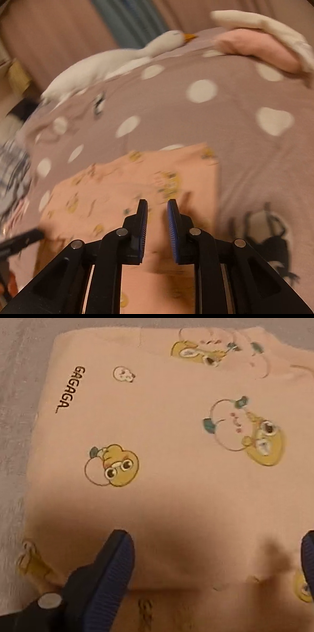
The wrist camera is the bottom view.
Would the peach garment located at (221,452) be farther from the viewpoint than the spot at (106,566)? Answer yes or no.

yes

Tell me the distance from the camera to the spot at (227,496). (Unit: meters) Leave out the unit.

0.153

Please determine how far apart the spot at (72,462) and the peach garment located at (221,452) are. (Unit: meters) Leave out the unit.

0.074

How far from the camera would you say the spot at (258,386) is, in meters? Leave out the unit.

0.190

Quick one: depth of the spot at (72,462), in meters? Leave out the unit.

0.145

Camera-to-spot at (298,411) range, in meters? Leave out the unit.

0.185

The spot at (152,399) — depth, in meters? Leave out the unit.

0.172

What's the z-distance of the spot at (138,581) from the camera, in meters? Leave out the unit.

0.130

